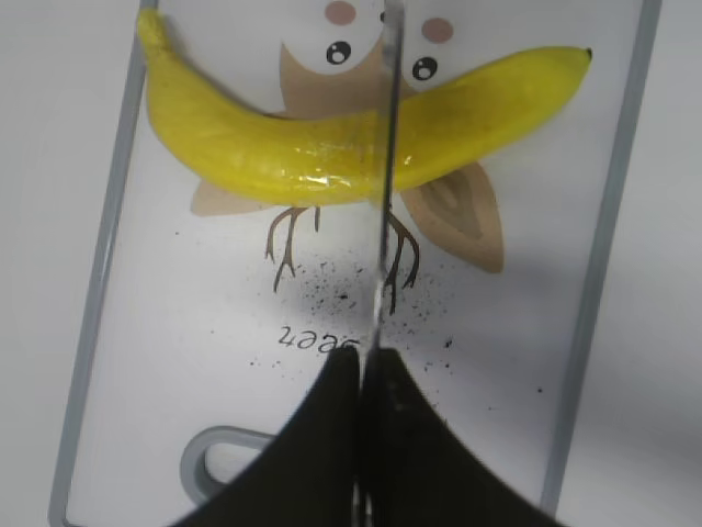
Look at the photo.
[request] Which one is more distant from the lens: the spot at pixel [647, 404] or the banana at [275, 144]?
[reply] spot at pixel [647, 404]
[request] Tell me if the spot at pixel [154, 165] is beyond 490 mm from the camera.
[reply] no
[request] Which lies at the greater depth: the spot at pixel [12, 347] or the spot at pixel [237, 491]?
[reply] spot at pixel [12, 347]
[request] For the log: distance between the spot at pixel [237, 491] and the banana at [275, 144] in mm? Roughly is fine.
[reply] 159
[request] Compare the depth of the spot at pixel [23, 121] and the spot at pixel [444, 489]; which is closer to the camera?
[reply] spot at pixel [444, 489]
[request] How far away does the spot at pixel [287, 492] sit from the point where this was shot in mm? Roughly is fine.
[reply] 68
